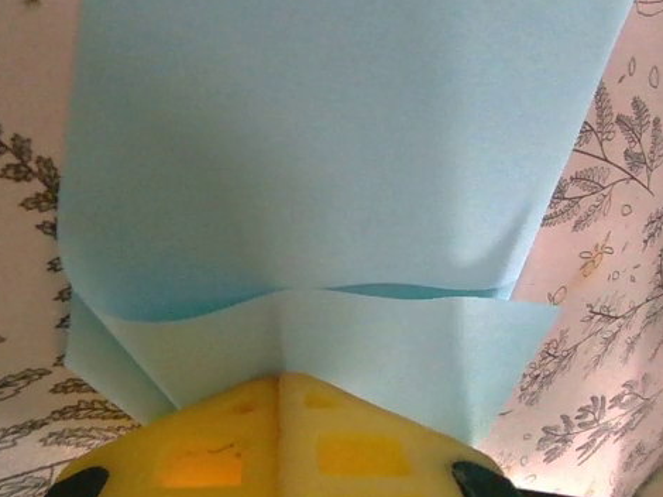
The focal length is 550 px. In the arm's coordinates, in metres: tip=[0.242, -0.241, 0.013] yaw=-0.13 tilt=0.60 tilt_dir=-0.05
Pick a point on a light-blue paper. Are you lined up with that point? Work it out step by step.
Light-blue paper: at (340, 62)
Where the gripper would land if lowered straight down: (276, 399)
Offset right in the image ≈ 0.011 m
Offset up in the image ≈ 0.056 m
Image right, in the arm's axes = (cos(yaw), sin(yaw)) = (cos(-0.13), sin(-0.13)) = (0.992, -0.130)
Image up, in the arm's axes = (-sin(yaw), cos(yaw)) = (0.130, 0.992)
Move = offset right × image right + offset up × image up = 0.011 × (0.992, -0.130) + 0.056 × (0.130, 0.992) = (0.018, 0.054) m
New position = tip + move = (0.242, -0.241) + (0.018, 0.054) = (0.260, -0.187) m
Distance to move = √(0.018² + 0.054²) = 0.057 m
Lined up (within 0.02 m)? 0.057 ≥ 0.02, so no
